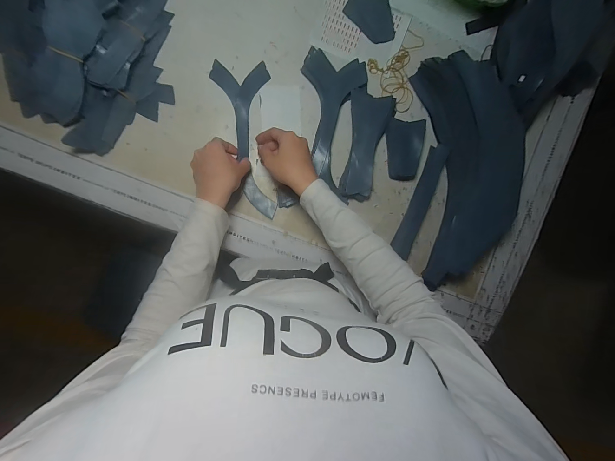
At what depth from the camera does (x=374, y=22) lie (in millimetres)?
465

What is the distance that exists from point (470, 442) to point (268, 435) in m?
0.120

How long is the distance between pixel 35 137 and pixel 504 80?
723mm

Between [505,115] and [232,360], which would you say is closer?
[232,360]

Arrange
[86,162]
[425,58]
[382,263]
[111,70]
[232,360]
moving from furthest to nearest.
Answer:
[425,58] → [86,162] → [111,70] → [382,263] → [232,360]

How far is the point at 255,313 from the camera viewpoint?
0.688 feet

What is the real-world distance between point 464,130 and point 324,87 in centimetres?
23.3

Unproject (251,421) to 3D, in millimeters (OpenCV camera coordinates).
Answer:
(-30, 104, 150)

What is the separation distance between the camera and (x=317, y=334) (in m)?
0.207

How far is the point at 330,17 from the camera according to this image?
0.460 metres

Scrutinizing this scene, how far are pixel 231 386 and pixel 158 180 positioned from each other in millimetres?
389

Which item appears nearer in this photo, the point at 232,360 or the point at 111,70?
the point at 232,360

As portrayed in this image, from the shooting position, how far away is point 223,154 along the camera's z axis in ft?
1.272

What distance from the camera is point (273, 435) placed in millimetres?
147

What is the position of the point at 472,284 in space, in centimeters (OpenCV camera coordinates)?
(30.7, 10.0, 51.5)

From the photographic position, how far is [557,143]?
20.25 inches

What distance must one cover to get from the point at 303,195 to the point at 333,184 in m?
0.128

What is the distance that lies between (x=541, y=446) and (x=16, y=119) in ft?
2.326

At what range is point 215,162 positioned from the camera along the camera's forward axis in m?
0.381

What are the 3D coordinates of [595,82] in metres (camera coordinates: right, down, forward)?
(0.525, -0.269, 0.505)

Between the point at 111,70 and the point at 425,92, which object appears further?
the point at 425,92

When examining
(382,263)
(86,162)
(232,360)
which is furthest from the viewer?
(86,162)

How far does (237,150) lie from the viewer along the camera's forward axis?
45.3cm
